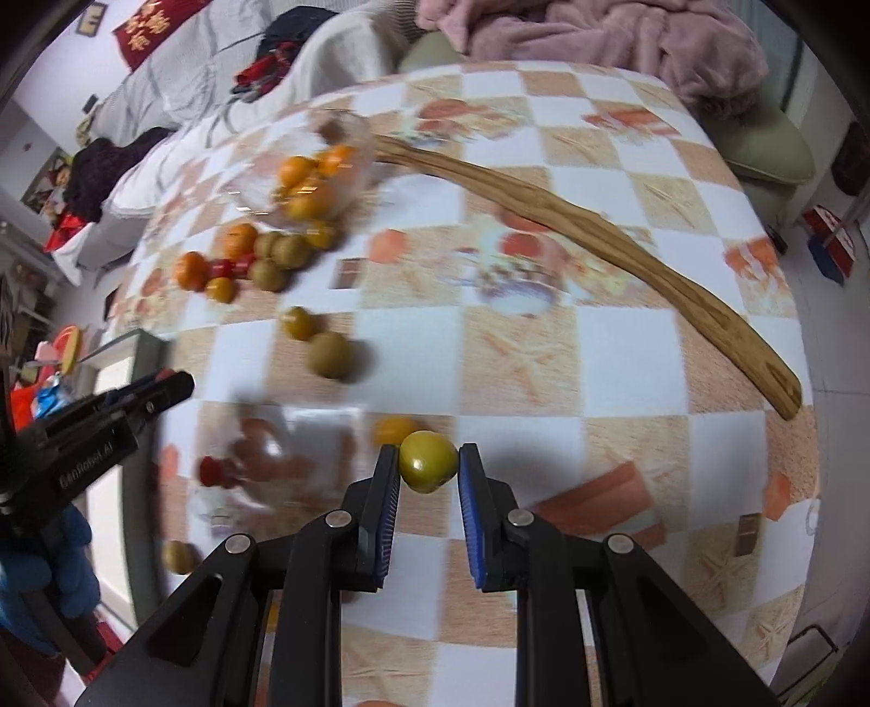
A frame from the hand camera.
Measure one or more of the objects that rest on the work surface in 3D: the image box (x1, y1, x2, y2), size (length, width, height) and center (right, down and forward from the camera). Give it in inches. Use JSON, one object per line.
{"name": "brown kiwi fruit", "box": [307, 332, 353, 379], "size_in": [1.0, 0.9, 0.9], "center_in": [-2.3, 0.1, 7.3]}

